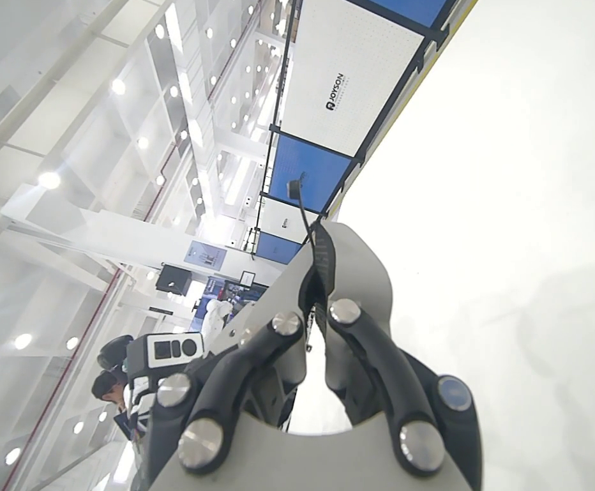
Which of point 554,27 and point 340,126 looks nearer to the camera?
point 554,27

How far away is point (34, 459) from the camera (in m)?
6.441

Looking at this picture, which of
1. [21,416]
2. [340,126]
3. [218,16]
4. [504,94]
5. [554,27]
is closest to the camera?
[554,27]

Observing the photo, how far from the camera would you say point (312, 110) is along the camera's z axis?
278.6cm

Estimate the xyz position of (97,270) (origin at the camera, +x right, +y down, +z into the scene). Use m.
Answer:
(-4.644, 0.597, 7.156)

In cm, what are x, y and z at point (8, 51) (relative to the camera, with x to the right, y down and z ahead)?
(-481.7, -326.4, 523.9)

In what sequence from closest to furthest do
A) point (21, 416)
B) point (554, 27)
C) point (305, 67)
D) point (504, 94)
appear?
1. point (554, 27)
2. point (504, 94)
3. point (305, 67)
4. point (21, 416)

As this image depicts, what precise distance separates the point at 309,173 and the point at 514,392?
363.5 cm

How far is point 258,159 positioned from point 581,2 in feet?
27.020

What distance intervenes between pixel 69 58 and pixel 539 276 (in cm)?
814.4

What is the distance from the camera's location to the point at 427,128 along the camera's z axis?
0.334m

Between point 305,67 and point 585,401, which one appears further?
point 305,67

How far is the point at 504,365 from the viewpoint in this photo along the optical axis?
5.72 inches

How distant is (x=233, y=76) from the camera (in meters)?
8.050

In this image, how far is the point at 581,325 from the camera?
0.115m

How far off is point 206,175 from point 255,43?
156.27 inches

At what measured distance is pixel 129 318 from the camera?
7.158 metres

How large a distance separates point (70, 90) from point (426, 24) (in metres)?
6.544

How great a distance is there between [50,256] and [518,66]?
315.68 inches

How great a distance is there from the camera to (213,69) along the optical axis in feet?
26.559

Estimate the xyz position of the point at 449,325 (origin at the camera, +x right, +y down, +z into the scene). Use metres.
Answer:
(0.111, 0.057, 0.197)

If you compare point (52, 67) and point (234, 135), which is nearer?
point (52, 67)

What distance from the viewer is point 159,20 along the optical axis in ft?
21.617
